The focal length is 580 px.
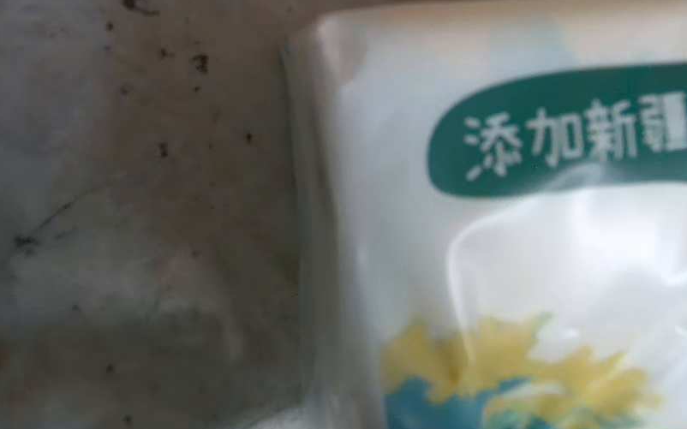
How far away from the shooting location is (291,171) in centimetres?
11.5

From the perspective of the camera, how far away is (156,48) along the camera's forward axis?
0.100 m

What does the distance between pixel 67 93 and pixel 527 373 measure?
0.273 feet

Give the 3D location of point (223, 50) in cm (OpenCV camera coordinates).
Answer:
(-2.1, -2.8, 10.5)

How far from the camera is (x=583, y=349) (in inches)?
3.47

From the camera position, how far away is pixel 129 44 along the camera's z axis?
0.098m

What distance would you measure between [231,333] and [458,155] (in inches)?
2.35

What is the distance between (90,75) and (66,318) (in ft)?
0.124

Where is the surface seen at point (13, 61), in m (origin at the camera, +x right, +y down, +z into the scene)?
(-0.050, -0.023, 0.092)

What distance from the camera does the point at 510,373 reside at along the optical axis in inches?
3.43

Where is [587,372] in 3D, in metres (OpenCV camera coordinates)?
(0.038, 0.023, 0.090)

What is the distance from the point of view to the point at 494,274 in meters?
0.083

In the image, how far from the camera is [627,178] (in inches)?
3.15

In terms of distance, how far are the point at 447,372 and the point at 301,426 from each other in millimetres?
52

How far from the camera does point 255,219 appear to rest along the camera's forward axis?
0.114 m

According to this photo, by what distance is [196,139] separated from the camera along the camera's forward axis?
0.348ft

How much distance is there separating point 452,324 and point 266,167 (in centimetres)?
4.8

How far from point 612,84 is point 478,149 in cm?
2.2
